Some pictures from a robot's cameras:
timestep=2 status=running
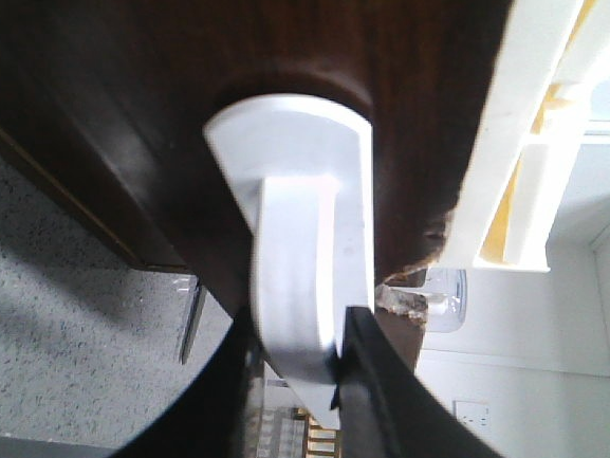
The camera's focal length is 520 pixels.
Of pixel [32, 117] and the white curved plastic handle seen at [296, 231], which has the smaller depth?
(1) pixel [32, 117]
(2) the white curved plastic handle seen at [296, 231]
(2)
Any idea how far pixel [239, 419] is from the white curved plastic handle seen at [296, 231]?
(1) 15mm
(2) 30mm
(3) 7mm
(2)
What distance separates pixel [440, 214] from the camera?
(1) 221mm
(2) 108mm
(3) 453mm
(2)
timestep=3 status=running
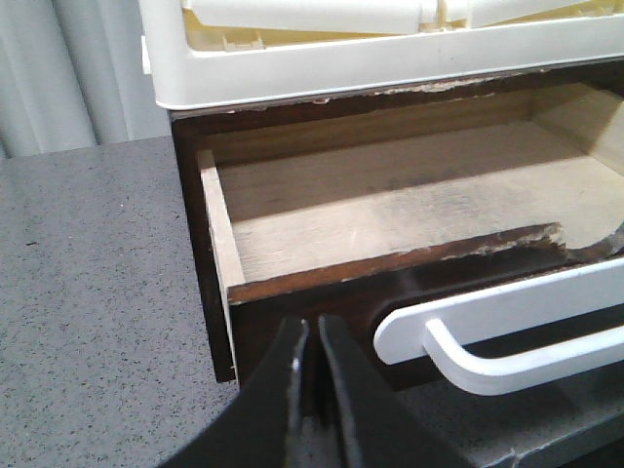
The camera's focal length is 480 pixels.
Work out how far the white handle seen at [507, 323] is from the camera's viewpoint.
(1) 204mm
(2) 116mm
(1)
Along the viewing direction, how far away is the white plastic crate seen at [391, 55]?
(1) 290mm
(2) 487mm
(1)
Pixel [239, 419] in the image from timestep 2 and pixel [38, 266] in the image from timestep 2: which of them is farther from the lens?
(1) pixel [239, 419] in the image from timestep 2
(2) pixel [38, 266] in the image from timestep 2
(2)
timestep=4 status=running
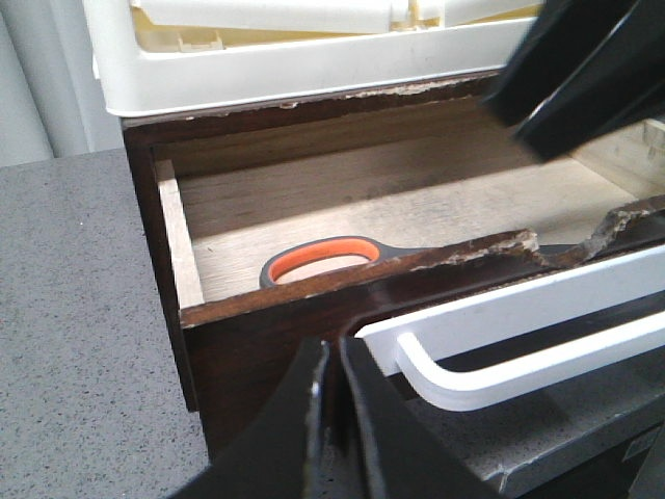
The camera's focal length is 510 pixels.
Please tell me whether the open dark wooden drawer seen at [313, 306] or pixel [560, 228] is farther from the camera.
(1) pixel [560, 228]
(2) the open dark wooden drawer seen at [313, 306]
(1)
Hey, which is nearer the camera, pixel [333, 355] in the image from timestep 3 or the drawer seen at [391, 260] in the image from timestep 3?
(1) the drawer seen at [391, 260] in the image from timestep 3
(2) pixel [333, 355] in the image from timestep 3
(2)
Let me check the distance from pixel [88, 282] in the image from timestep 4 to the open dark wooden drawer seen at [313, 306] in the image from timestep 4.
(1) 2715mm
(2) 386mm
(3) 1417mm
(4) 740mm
(2)
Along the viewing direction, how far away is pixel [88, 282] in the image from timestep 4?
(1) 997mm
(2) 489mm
(2)
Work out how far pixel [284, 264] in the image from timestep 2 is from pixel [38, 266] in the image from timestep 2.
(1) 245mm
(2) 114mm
(1)
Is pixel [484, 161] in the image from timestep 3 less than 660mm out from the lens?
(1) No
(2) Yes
(2)
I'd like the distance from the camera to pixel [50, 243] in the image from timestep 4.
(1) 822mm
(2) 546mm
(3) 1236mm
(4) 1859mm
(2)
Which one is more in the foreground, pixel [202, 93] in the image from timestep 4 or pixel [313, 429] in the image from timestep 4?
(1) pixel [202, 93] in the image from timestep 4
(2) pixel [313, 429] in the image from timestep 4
(2)
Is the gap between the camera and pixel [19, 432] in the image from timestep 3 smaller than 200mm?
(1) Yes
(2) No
(2)
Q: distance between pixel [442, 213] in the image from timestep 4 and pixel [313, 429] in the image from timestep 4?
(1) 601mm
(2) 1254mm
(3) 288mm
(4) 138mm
(3)
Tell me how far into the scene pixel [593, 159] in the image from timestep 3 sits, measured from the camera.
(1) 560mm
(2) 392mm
(2)
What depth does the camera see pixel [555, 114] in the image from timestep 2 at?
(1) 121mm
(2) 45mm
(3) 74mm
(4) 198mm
(4)
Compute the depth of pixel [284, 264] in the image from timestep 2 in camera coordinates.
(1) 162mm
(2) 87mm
(2)
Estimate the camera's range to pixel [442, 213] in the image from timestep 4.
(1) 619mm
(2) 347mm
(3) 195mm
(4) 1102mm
(2)
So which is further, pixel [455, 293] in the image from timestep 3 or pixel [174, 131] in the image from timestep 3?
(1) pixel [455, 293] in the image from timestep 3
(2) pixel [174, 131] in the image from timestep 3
(2)
